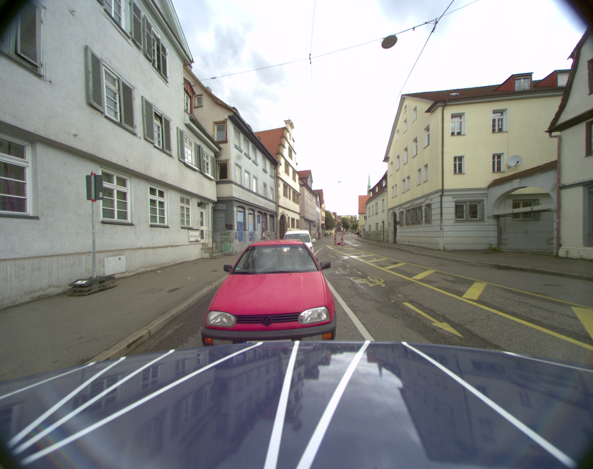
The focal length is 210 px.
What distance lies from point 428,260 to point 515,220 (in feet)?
19.2

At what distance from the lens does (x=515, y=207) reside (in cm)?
1146

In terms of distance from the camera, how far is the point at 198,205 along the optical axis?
11711 mm

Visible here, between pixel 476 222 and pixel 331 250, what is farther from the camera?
pixel 476 222

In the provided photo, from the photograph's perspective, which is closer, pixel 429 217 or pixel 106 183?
pixel 106 183

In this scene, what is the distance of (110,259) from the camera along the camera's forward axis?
21.0 ft

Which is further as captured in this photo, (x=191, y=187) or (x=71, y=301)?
(x=191, y=187)

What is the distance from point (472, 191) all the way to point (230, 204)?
674 inches

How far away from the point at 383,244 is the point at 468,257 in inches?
308

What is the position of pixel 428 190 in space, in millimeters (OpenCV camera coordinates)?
(10347, -3671, 16487)

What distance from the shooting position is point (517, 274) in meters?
7.24

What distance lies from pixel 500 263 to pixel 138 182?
1564 centimetres

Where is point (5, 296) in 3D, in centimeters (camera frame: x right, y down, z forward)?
(-579, 119, 413)

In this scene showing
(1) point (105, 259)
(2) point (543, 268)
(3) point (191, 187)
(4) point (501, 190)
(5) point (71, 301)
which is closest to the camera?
(5) point (71, 301)

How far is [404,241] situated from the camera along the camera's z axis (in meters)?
17.2

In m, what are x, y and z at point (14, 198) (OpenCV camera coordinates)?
(-6.14, -0.82, 4.52)

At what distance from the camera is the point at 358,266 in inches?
347

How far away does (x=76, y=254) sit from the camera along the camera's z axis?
554 cm

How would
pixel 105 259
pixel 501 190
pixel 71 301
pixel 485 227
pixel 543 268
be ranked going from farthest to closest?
pixel 485 227, pixel 501 190, pixel 543 268, pixel 105 259, pixel 71 301

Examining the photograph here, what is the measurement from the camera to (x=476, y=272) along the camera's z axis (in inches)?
294

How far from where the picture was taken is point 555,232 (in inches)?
380

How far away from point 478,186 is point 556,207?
4.73 m

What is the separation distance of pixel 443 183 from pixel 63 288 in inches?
837
